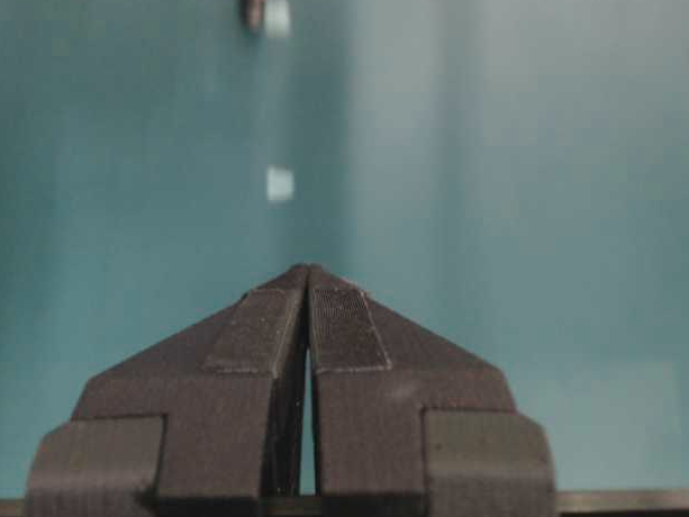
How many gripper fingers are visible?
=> There are two gripper fingers.
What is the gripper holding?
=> The gripper doesn't appear to be holding anything.
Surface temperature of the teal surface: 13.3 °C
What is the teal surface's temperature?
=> The teal surface's temperature is 13.3 °C.
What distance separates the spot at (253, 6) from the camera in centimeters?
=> It's 35.4 cm away.
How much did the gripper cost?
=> Can't tell from the photo.
